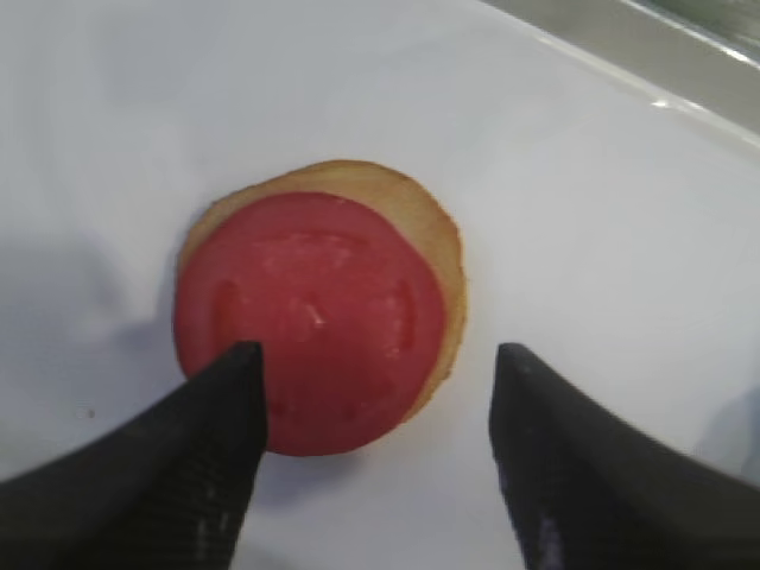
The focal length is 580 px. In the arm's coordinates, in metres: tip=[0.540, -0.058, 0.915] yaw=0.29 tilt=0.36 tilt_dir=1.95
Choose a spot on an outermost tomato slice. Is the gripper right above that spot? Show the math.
Outermost tomato slice: at (306, 273)
Where the gripper would land: (386, 347)
Offset right in the picture ≈ -0.024 m
Offset up in the picture ≈ 0.022 m
Picture right, in the arm's axes = (cos(yaw), sin(yaw)) = (cos(0.29), sin(0.29)) = (0.958, 0.286)
Picture up, in the arm's axes = (-sin(yaw), cos(yaw)) = (-0.286, 0.958)
Move = offset right × picture right + offset up × picture up = -0.024 × (0.958, 0.286) + 0.022 × (-0.286, 0.958) = (-0.029, 0.014) m
Target = tip + move = (0.540, -0.058) + (-0.029, 0.014) = (0.511, -0.044) m
Length of the move = √((-0.029)² + 0.014²) = 0.032 m
Lined up (within 0.02 m)? 0.032 ≥ 0.02, so no
